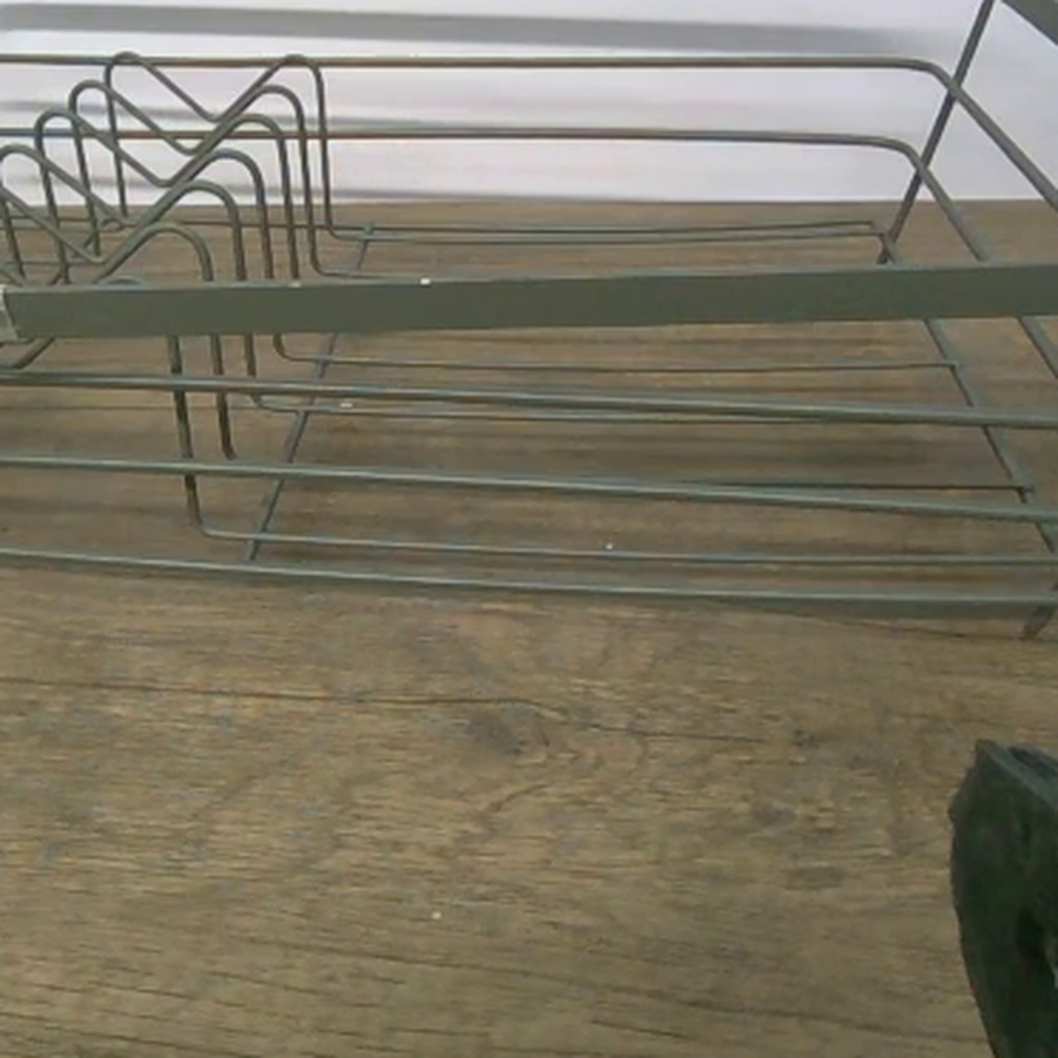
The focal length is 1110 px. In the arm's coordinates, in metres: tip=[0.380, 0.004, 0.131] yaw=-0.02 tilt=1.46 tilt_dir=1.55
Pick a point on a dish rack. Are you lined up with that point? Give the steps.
Dish rack: pixel (234, 425)
Spot straight below the gripper: below the image
Gap right in the image ≈ -0.066 m
Gap up in the image ≈ 0.240 m
Image right, in the arm's axes = (cos(yaw), sin(yaw)) = (cos(-0.02), sin(-0.02)) = (1.000, -0.020)
Image up, in the arm's axes = (-sin(yaw), cos(yaw)) = (0.020, 1.000)
Move = gap right · image right + gap up · image up = -0.066 · (1.000, -0.020) + 0.240 · (0.020, 1.000) = (-0.061, 0.241) m
Goal = tip + move = (0.380, 0.004) + (-0.061, 0.241) = (0.319, 0.245) m
Distance to move = √((-0.061)² + 0.241²) = 0.249 m
Lined up (within 0.02 m)? 0.249 ≥ 0.02, so no
